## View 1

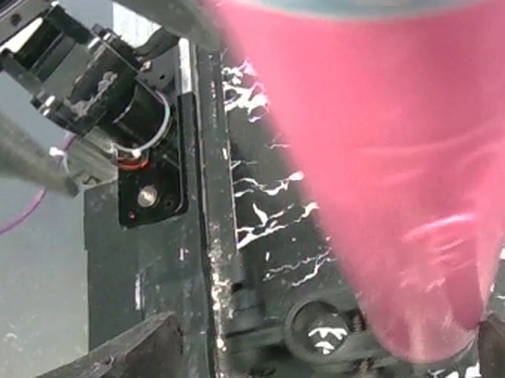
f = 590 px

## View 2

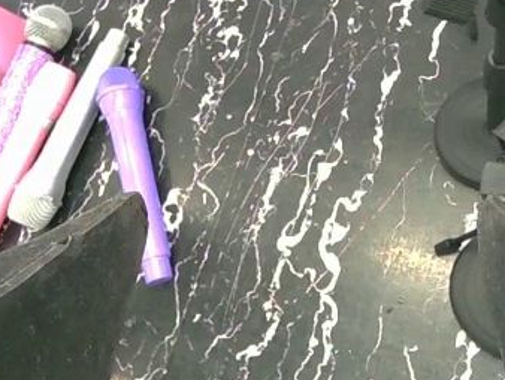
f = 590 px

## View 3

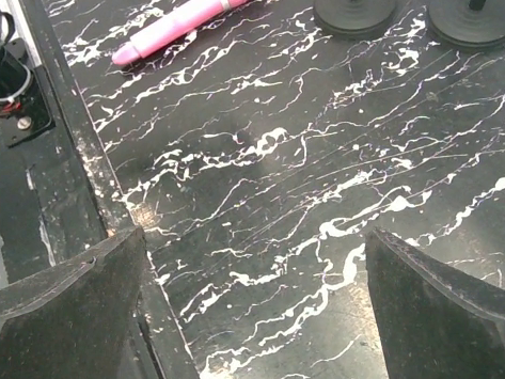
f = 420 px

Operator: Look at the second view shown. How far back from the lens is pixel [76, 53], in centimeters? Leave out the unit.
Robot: 71.5
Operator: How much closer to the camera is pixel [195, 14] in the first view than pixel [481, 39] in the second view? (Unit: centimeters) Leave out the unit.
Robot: 27.9
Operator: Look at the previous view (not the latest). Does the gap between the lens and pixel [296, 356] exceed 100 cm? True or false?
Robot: False
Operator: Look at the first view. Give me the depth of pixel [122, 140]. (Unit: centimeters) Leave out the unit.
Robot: 55.5
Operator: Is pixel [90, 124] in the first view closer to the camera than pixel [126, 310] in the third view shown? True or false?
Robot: False
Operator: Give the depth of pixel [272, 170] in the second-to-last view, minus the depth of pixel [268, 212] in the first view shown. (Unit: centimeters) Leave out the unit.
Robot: 8.0
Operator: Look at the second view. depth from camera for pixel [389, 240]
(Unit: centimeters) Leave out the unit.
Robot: 52.4
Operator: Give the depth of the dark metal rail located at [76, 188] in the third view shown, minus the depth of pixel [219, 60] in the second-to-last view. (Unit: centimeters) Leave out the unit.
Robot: -12.9
